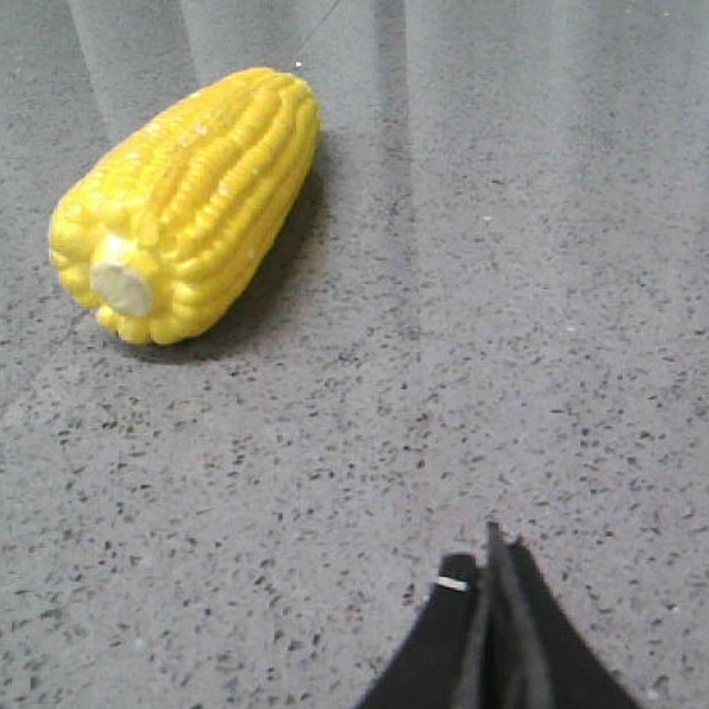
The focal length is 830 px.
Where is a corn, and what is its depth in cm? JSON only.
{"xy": [190, 200], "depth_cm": 22.5}
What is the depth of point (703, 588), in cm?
17.4
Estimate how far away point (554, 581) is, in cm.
17.5
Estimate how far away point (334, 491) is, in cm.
19.6
